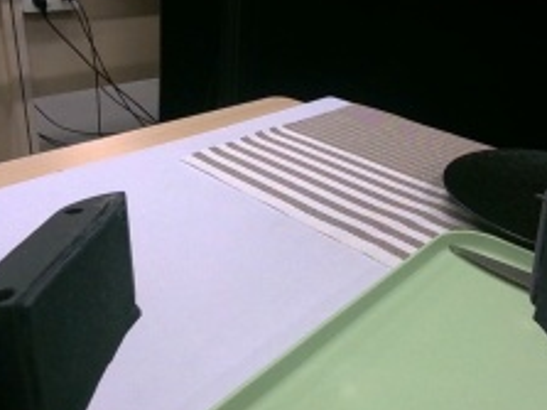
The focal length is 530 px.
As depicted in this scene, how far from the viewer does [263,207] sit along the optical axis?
0.447m

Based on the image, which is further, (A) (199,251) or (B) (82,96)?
(B) (82,96)

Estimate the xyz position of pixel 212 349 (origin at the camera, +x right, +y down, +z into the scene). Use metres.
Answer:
(-0.033, 0.079, 0.298)

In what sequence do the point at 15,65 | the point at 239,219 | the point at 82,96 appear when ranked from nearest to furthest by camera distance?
1. the point at 239,219
2. the point at 15,65
3. the point at 82,96

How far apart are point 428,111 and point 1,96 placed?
1309 millimetres

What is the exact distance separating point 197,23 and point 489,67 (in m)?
0.715

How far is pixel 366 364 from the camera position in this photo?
290mm

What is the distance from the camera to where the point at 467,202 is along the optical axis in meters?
0.439

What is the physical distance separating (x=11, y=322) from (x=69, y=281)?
12 mm

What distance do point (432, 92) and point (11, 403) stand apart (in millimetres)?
902

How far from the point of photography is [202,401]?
0.266 meters

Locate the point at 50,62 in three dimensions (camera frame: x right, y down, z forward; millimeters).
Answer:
(-699, -447, 1671)

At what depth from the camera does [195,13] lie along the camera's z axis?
1253 millimetres

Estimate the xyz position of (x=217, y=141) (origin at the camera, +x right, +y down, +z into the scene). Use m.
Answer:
(-0.060, -0.069, 0.570)

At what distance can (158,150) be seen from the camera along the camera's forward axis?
1.765 ft

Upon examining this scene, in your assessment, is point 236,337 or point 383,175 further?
point 383,175

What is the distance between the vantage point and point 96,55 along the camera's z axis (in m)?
1.762

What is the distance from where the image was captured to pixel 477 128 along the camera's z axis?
851 mm

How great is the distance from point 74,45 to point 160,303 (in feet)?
5.210

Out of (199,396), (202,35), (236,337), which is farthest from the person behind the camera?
(202,35)

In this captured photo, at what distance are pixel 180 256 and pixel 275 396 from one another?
142 millimetres

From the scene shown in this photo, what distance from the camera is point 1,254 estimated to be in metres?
0.365

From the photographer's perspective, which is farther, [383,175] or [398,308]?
[383,175]
